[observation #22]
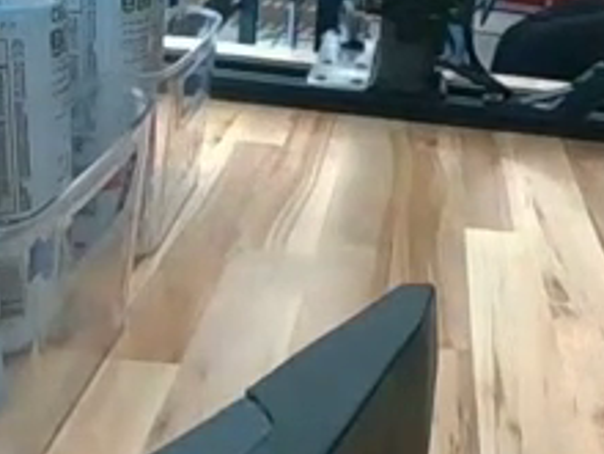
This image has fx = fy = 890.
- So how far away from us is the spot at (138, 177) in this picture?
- 0.47 m
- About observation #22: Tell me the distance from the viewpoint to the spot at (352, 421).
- 0.07 m
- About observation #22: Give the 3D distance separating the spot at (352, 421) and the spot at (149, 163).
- 0.42 m
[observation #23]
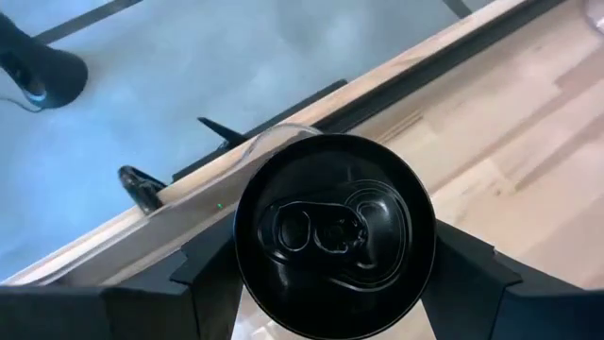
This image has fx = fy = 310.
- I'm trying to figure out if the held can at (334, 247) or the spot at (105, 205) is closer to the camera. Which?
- the held can at (334, 247)
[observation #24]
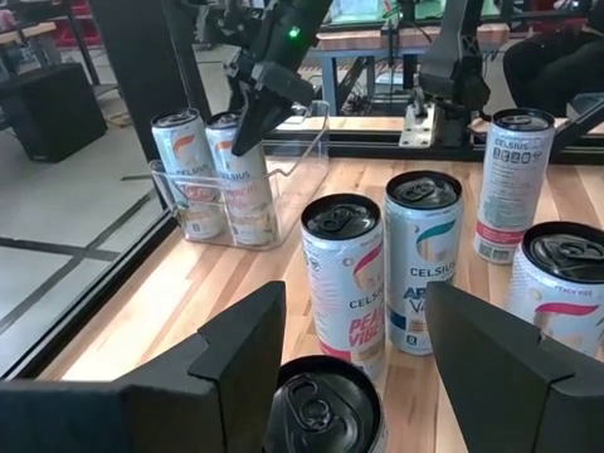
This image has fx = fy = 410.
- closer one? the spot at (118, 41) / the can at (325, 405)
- the can at (325, 405)
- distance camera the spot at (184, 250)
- 0.53 m
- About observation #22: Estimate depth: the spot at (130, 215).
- 0.47 m
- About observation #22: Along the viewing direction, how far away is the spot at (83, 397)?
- 0.40 m
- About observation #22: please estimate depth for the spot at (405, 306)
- 0.10 m
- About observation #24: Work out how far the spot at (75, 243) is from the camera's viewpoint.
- 2.27 m
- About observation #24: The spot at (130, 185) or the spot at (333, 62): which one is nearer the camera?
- the spot at (333, 62)
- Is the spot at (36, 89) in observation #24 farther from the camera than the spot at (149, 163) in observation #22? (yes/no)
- yes
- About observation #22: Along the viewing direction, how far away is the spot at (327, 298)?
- 0.48 m
